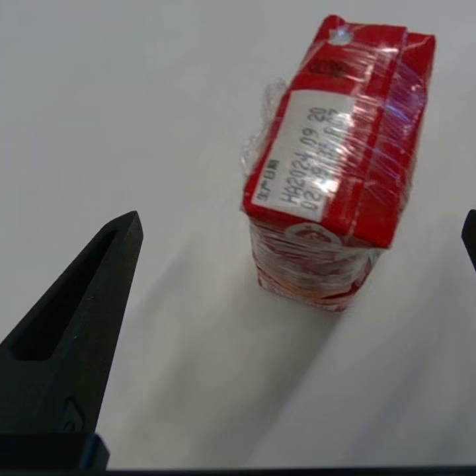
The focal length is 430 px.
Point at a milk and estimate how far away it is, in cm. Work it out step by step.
Pixel: (339, 159)
Endpoints: (260, 134), (410, 183)
Size in the image = sqrt((410 - 260)^2 + (183 - 134)^2) = 158 px
True size ≈ 3.2 cm
Distance = focal length * true size / size in the image = 430 * 3.2 / 158 = 8.7 cm
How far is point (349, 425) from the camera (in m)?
0.149
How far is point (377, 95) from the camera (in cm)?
8.7
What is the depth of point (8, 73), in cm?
19.0
